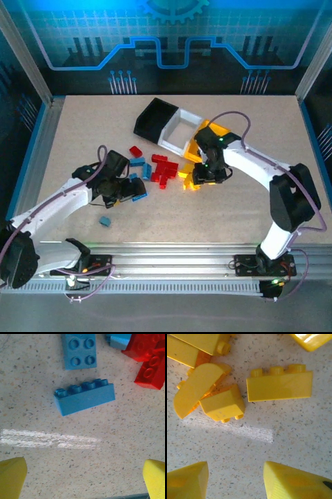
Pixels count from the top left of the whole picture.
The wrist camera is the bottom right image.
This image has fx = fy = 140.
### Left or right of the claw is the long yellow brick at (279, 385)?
Right

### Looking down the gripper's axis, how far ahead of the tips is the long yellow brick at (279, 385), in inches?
1.4 inches

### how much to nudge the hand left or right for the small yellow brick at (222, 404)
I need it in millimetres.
Left 11 millimetres

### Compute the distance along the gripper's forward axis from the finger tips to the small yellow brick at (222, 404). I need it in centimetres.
4.1 centimetres

